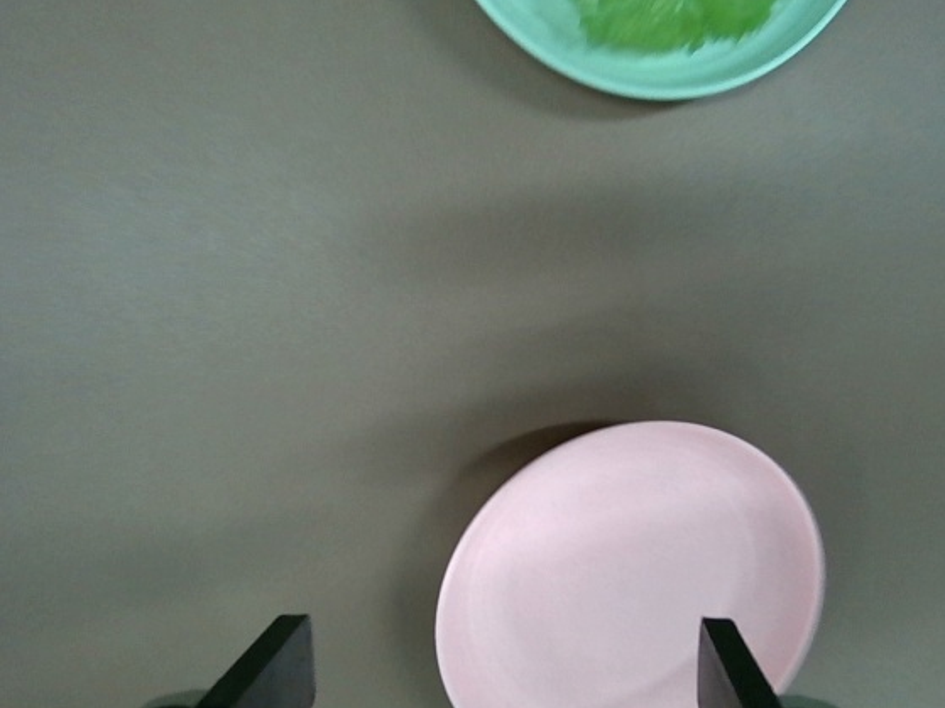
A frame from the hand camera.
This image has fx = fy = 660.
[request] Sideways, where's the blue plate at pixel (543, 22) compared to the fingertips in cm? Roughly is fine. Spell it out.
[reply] Right by one centimetre.
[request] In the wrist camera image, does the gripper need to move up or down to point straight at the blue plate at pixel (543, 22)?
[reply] Up.
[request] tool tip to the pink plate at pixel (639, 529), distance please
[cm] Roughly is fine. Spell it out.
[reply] Nineteen centimetres.
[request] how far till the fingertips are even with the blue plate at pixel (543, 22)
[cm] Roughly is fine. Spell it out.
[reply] Thirteen centimetres.
